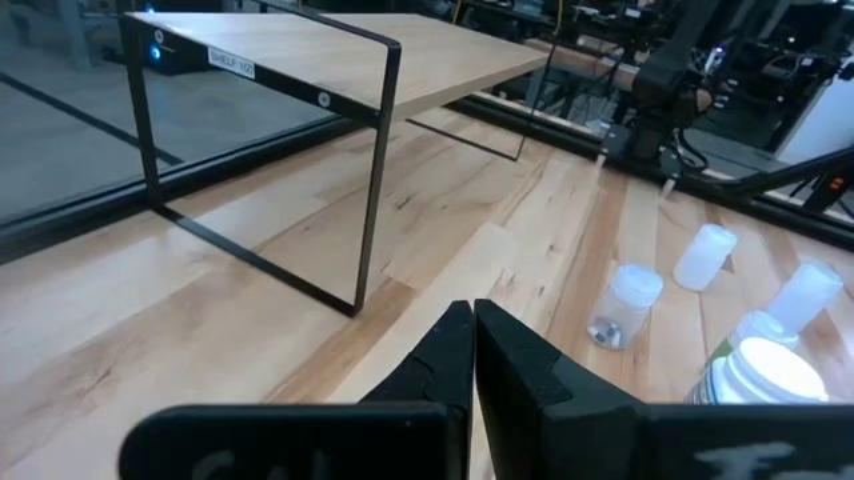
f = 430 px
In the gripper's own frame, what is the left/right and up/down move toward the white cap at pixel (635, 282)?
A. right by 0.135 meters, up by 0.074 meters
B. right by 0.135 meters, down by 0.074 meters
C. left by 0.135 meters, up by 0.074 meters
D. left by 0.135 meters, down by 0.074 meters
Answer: B
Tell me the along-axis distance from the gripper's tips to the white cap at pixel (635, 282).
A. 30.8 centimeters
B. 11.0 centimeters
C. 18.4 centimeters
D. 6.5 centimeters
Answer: C
